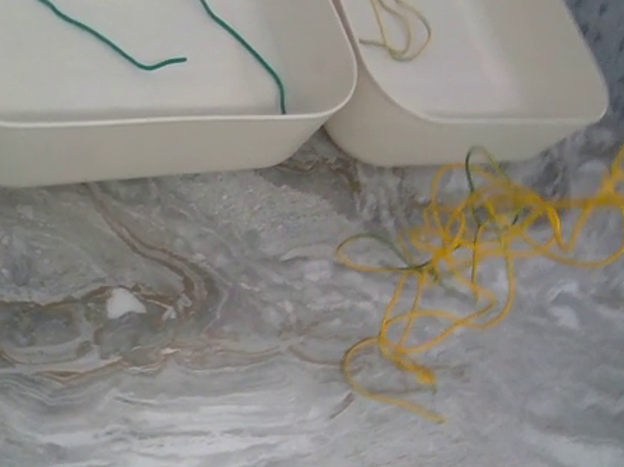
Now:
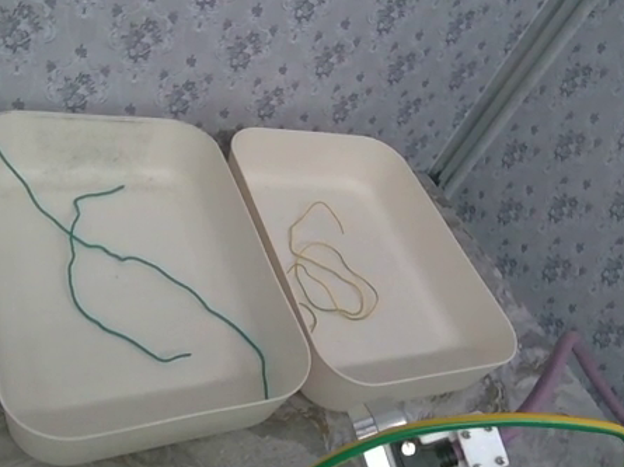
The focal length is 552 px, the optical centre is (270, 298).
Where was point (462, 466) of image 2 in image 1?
moved
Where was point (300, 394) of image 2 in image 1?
[329, 136]
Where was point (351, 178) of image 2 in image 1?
out of view
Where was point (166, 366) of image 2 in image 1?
[149, 76]
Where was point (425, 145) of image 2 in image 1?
out of view
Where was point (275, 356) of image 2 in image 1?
[300, 81]
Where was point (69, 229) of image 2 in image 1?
out of view
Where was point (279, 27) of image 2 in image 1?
out of view
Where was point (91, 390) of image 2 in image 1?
[43, 95]
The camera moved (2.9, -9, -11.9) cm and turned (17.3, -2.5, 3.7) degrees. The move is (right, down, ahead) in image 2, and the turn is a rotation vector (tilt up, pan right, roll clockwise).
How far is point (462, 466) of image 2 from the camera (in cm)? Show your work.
Match in image 1: it moved, so can't triangulate
Depth ≈ 21.7 cm
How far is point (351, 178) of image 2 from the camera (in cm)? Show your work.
Match in image 1: out of view, so can't triangulate
Depth ≈ 78.4 cm
